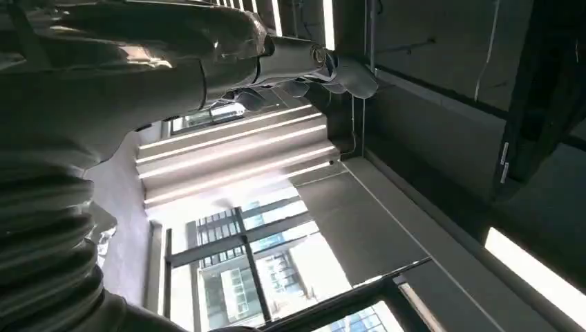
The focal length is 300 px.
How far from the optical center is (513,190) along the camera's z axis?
26.97 inches

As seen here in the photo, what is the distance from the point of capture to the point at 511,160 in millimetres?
654
